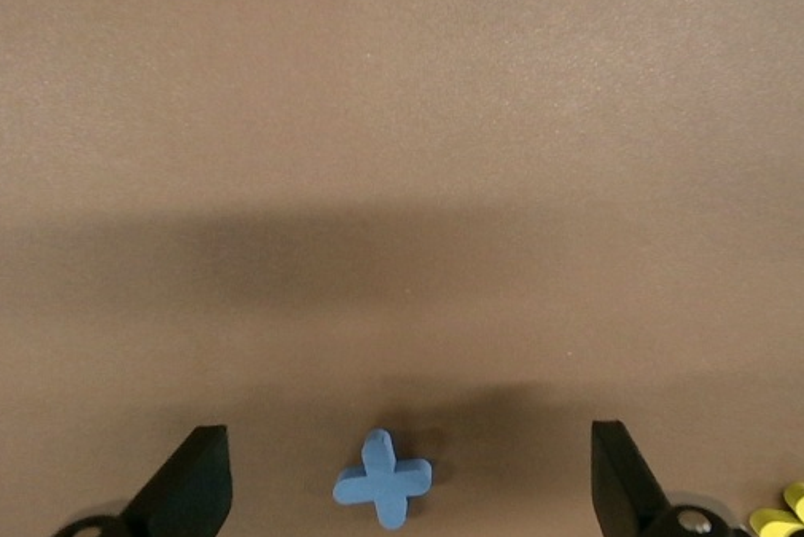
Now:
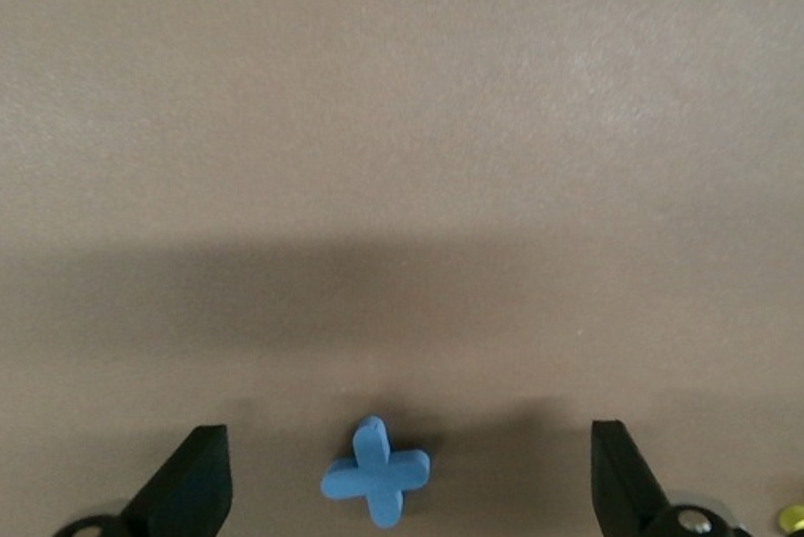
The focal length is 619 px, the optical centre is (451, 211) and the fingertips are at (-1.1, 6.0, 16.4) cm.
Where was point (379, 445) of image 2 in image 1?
[385, 455]
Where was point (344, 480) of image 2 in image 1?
[353, 487]
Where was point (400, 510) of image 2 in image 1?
[405, 513]
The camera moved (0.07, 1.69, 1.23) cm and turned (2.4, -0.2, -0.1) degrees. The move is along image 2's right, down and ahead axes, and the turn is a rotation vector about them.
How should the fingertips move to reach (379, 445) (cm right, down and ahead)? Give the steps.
In image 1: (385, 455)
Lens distortion: small
Without the rotation = (385, 455) rotated by (-2.4, 0.2, 0.1) degrees = (386, 485)
Disparity in y = 485 - 445 = 40 px
Pixels from centre = 485 - 211 = 274 px
Depth = (focal length * move down - pixels from centre * move ahead) / disparity = (619 * 1.69 - 274 * 1.23) / 40 = (1046.11 - 337.02) / 40 = 709.09 / 40 = 17.7 cm
Right of the camera = (x - centre x) * depth / focal length = (379 - 451) * 17.7 / 619 = -2.1 cm
Down from the camera = (y - centre y) * depth / focal length = (445 - 211) * 17.7 / 619 = 6.7 cm
From the fingertips = (right, down, depth) - fingertips = (-2.1, 6.7, 17.7) - (-1.1, 6.0, 16.4) = (-1.0, 0.7, 1.3) cm
Would the fingertips close on that exact spot? maybe
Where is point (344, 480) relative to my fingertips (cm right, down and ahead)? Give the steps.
In image 1: (353, 487)
Lens distortion: small
Without the rotation = (353, 487) rotated by (-2.4, 0.2, 0.1) degrees = (353, 518)
Disparity in y = 518 - 480 = 38 px
Pixels from centre = 518 - 211 = 307 px
Depth = (focal length * move down - pixels from centre * move ahead) / disparity = (619 * 1.69 - 307 * 1.23) / 38 = (1046.11 - 377.61) / 38 = 668.5 / 38 = 17.6 cm
Right of the camera = (x - centre x) * depth / focal length = (344 - 451) * 17.6 / 619 = -3.0 cm
Down from the camera = (y - centre y) * depth / focal length = (480 - 211) * 17.6 / 619 = 7.6 cm
From the fingertips = (right, down, depth) - fingertips = (-3.0, 7.6, 17.6) - (-1.1, 6.0, 16.4) = (-1.9, 1.6, 1.2) cm
Would the fingertips close on that exact spot? no
